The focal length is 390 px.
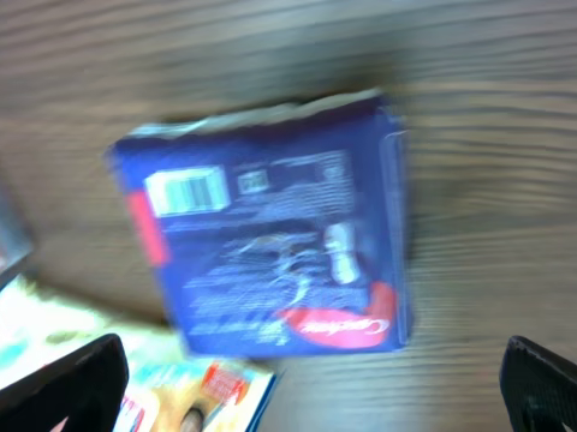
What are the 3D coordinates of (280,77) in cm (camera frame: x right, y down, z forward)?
(-0.4, -7.1, 19.8)

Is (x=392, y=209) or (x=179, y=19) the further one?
(x=179, y=19)

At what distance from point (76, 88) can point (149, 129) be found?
0.144 feet

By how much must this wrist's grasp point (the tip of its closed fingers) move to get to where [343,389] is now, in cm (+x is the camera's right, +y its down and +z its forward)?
(3.5, 9.4, 19.1)

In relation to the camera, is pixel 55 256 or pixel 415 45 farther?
pixel 55 256

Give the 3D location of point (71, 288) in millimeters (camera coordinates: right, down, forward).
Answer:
(-152, 51, 282)

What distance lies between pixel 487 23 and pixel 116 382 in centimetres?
20.0

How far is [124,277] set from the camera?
270mm

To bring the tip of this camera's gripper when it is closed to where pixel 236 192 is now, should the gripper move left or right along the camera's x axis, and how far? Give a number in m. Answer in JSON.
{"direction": "left", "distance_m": 0.027}

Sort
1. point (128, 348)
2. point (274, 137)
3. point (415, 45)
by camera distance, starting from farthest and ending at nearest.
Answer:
point (128, 348) → point (415, 45) → point (274, 137)

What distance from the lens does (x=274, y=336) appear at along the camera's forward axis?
0.654 ft

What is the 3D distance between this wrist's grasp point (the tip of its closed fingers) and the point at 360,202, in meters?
0.08

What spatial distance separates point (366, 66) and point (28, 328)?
27.9cm

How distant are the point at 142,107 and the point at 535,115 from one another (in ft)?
0.67

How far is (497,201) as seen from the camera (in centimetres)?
20.7

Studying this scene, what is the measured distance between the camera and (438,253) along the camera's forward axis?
0.23 meters

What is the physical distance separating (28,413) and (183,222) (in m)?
0.12

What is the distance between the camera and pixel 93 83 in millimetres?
215

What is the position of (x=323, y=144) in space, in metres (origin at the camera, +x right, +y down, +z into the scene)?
(0.014, -0.028, 0.153)

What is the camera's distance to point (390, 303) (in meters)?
0.18

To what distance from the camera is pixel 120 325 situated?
0.27m

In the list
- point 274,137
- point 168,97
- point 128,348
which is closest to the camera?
point 274,137

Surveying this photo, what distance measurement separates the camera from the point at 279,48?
19.2 centimetres

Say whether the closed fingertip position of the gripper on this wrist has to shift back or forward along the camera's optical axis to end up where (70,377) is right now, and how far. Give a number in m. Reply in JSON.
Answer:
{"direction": "back", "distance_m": 0.018}

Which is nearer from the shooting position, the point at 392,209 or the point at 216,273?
the point at 392,209

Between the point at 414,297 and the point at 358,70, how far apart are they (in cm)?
14.1

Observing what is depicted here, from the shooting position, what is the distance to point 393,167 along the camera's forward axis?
157 millimetres
